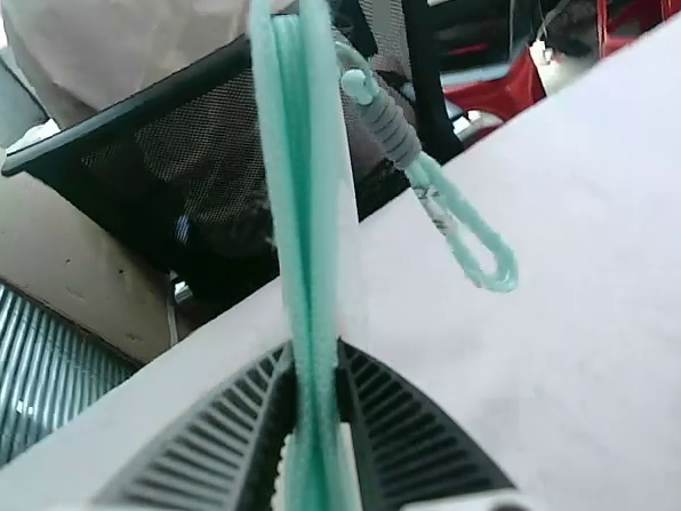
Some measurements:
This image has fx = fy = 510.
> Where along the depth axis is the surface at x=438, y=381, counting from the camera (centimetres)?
Approximately 35.1 centimetres.
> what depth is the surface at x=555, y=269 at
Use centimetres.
Approximately 36.4 centimetres.
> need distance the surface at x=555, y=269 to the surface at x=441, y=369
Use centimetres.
Approximately 10.7 centimetres.
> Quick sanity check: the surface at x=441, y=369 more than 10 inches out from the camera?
Yes.
